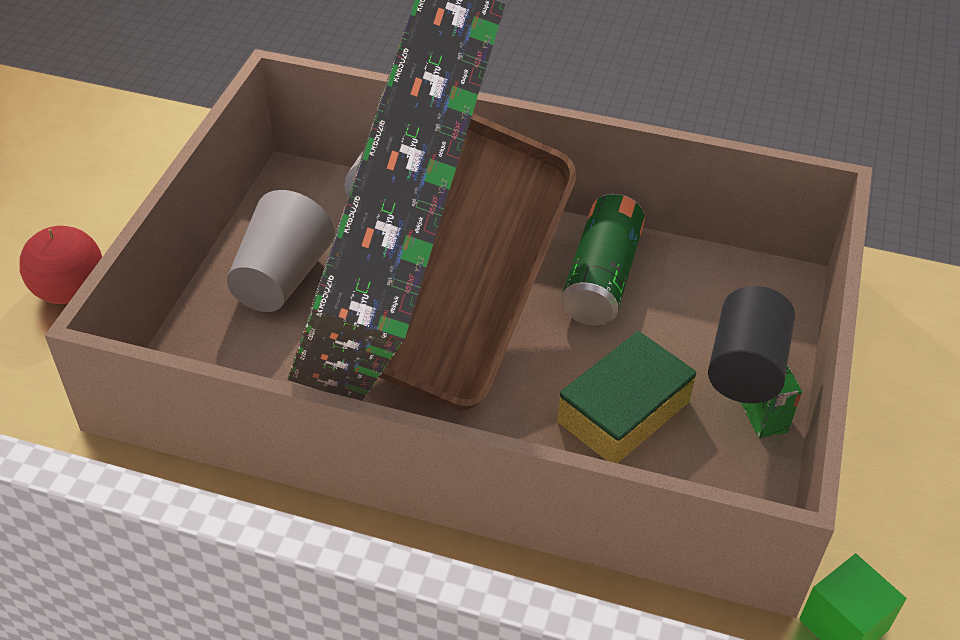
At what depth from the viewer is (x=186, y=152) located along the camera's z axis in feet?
3.489

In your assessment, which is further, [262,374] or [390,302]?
[262,374]

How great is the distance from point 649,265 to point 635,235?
0.043 metres

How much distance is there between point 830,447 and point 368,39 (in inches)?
82.71

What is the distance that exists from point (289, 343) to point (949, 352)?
1.964ft

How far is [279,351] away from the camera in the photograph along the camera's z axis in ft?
3.477

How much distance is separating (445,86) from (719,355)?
30.2cm

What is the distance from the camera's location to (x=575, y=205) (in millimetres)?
1184

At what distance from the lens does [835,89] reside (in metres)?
2.651

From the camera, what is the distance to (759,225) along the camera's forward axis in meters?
1.136

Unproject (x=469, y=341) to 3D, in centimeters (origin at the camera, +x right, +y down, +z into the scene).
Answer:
(-0.9, 1.9, 102.8)

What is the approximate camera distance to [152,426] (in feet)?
3.155

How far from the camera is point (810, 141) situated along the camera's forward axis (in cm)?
252.4

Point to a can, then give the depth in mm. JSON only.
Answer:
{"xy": [603, 260], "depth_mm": 1071}

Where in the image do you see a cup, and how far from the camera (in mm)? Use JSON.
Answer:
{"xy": [279, 249], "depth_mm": 1053}

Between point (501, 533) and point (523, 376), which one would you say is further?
point (523, 376)

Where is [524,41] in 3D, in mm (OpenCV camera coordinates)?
(104, -648, 2756)

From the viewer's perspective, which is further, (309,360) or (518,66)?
(518,66)

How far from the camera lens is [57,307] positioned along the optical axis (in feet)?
3.594
